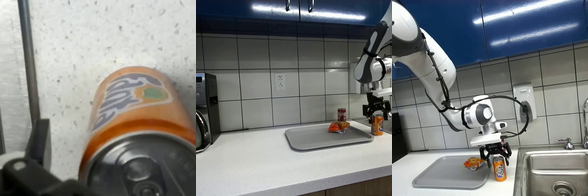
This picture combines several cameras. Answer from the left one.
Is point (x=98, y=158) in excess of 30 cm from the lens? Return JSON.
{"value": false}
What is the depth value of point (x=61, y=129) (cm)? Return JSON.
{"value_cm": 24.1}
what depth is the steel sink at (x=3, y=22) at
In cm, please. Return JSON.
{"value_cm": 21.5}
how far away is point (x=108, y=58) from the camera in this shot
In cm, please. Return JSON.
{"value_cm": 22.3}
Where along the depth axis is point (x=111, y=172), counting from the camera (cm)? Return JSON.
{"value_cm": 13.4}
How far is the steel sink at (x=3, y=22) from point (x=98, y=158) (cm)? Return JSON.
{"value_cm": 12.6}
